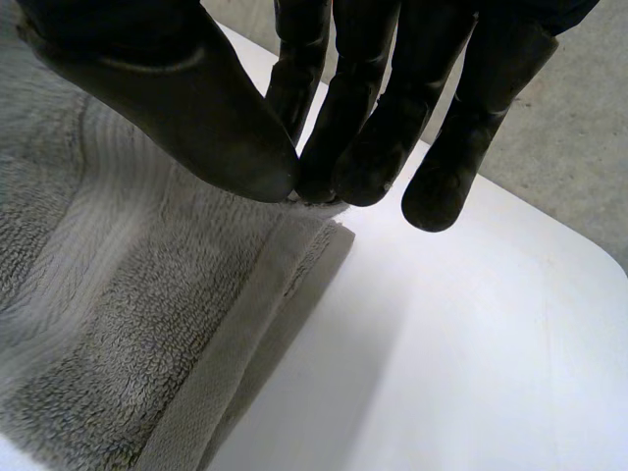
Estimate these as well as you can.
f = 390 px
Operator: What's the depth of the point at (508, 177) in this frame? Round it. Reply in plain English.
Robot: Maybe 56 centimetres.
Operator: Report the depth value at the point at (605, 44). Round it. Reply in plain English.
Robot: It's 46 centimetres away.
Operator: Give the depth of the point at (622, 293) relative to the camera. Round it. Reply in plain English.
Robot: 47 centimetres, roughly.
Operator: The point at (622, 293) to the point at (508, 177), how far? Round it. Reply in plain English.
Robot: Roughly 20 centimetres in a straight line.
